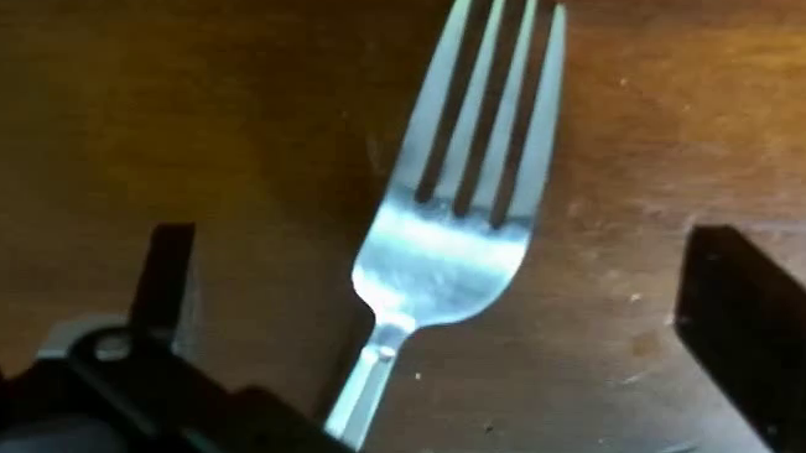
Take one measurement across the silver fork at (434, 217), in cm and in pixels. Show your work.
Actual size ≈ 2.7 cm
Edges: (382, 198), (525, 252)
Apparent size = √((525 - 382)² + (252 - 198)²) = 153 px
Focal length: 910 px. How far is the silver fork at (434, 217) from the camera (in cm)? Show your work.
Distance = focal length × actual size / apparent size = 910 × 2.7 / 153 = 16.1 cm
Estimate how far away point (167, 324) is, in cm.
12.5
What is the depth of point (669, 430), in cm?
18.8
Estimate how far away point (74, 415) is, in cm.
11.1
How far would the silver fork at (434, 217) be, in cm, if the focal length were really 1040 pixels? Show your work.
Distance = focal length × actual size / apparent size = 1040 × 2.7 / 153 = 18.4 cm
